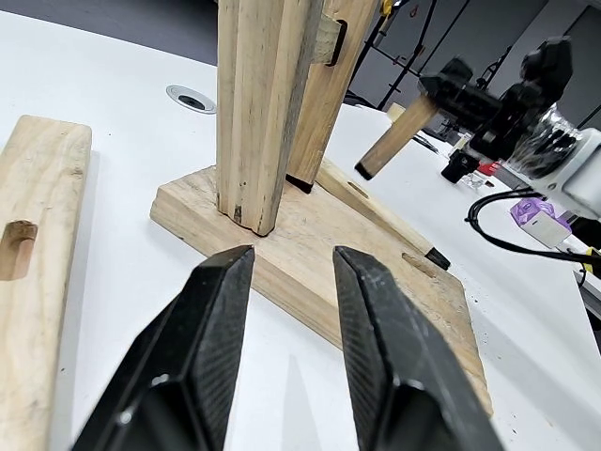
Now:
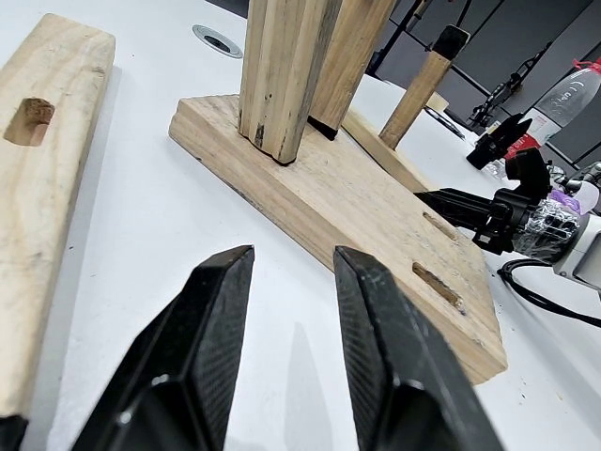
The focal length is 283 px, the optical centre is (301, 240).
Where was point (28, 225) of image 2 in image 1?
[23, 373]
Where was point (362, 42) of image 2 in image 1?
[328, 107]
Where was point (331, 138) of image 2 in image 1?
[308, 191]
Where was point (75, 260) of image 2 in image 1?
[67, 378]
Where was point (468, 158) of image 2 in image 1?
[442, 173]
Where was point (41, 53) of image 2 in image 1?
[18, 164]
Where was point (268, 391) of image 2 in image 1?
out of view
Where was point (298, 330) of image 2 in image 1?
[289, 408]
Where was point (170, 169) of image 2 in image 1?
[154, 254]
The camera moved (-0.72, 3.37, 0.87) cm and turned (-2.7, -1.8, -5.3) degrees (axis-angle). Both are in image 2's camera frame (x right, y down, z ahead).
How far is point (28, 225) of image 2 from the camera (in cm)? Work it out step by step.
In image 1: (23, 373)
Lens distortion: small
Without the rotation = (23, 373) rotated by (2.7, 1.8, 5.3) degrees = (35, 329)
Parallax in y = 329 - 225 = 104 px
Pixels from centre = 329 - 240 = 89 px
Depth = (focal length * move down - pixels from centre * move ahead) / parallax = (283 * 3.37 - 89 * 0.87) / 104 = (953.71 - 77.43) / 104 = 876.28 / 104 = 8.4 cm
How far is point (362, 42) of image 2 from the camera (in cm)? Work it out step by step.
In image 1: (328, 107)
Lens distortion: small
Without the rotation = (328, 107) rotated by (2.7, 1.8, 5.3) degrees = (351, 93)
Parallax in y = 93 - 42 = 51 px
Pixels from centre = 93 - 240 = -147 px
Depth = (focal length * move down - pixels from centre * move ahead) / parallax = (283 * 3.37 - (-147) * 0.87) / 51 = (953.71 - (-127.89)) / 51 = 1081.6 / 51 = 21.2 cm
